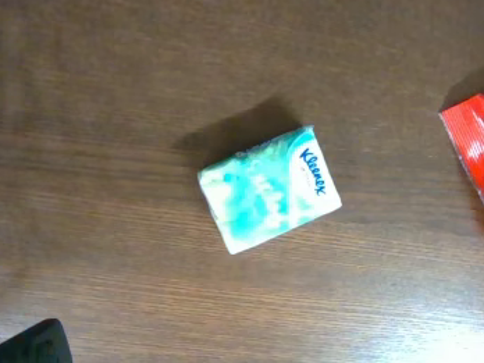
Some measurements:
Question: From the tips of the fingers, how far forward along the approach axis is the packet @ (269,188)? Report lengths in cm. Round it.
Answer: ~17 cm

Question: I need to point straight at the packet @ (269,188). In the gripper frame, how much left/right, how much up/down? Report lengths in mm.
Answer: 14 mm left; 47 mm down

